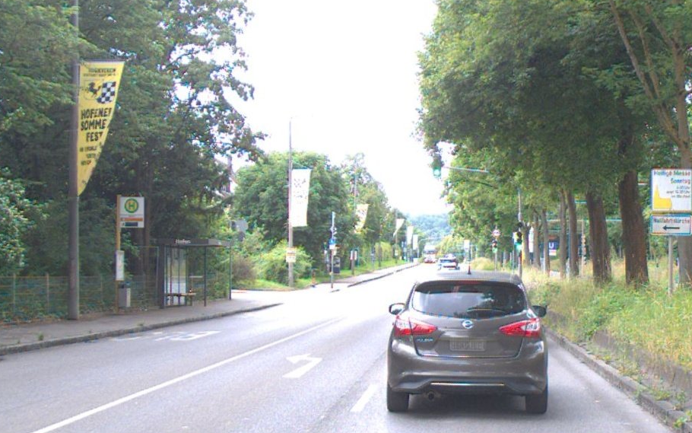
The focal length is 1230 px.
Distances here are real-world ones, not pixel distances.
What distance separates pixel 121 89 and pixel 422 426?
79.4 ft

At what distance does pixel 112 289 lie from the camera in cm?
4104

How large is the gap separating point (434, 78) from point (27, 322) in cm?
1172

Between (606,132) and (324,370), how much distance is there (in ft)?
44.7

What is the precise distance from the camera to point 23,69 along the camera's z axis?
101ft

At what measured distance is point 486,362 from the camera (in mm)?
12393

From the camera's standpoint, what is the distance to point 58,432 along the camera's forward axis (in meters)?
11.7

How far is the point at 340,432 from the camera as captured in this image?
11.6 meters

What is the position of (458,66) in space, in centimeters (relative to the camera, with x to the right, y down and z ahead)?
(233, -296, 2554)

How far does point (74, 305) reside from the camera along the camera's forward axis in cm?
3466

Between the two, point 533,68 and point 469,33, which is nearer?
point 469,33

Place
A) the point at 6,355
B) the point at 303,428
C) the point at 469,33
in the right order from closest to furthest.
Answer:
1. the point at 303,428
2. the point at 6,355
3. the point at 469,33

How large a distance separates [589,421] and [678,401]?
1149mm

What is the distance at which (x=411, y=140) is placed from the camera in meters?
34.2

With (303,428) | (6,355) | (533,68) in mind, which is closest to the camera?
(303,428)

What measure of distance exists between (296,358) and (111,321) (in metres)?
15.6

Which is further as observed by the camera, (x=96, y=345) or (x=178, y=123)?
(x=178, y=123)

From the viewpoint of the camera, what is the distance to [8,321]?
30560 mm

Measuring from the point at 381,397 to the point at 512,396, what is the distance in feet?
7.60

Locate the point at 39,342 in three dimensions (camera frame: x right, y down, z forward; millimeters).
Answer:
(-6172, 2454, 25730)

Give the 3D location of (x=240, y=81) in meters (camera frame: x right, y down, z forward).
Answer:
(-3.77, -4.65, 45.58)

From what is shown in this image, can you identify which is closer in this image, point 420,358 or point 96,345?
point 420,358

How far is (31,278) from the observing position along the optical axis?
34112 mm
